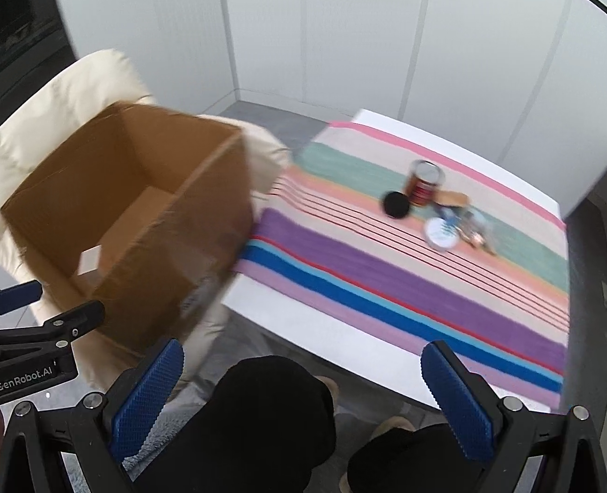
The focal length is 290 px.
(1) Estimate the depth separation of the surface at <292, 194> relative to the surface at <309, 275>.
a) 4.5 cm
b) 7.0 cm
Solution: b
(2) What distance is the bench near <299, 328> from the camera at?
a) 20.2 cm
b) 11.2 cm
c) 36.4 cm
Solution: c
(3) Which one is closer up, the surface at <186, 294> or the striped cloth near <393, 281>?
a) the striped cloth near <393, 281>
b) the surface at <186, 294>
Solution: b
